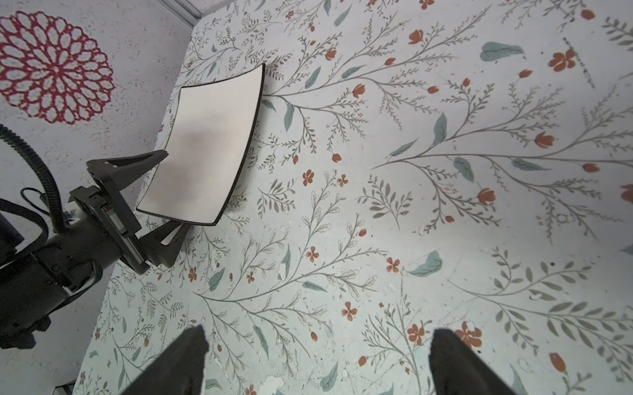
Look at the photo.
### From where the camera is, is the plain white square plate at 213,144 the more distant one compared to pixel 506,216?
Yes.

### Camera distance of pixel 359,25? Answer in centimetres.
The camera is 33.4 cm from pixel 359,25.

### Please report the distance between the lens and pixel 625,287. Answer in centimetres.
Roughly 16.5 cm from the viewpoint.

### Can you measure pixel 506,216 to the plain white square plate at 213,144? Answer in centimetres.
About 37.6 cm, straight-line.

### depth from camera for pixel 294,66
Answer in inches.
I'd estimate 15.1 in.

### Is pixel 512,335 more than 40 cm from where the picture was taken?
No.

